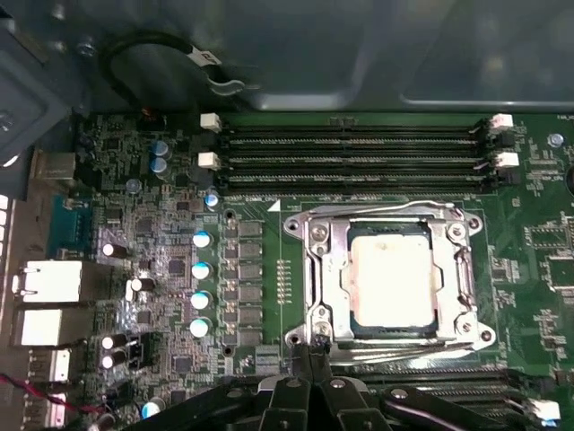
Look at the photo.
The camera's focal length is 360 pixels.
distance from camera to the green motherboard at (261, 270) - 17.7 centimeters
Euclidean distance the spot at (261, 338) to the green motherboard at (261, 270) - 3.3 centimeters
the spot at (27, 213) camera range - 15.2 centimeters
the spot at (225, 375) to the metal-framed socket at (316, 260) dist - 7.0 centimeters
estimated depth of the spot at (473, 91) - 18.1 centimeters
more distant of the spot at (250, 102) / the spot at (237, 49) - the spot at (250, 102)
depth reading for the cpu at (395, 274) - 17.3 centimeters
camera-to-metal-framed socket at (316, 260) distance - 17.6 centimeters
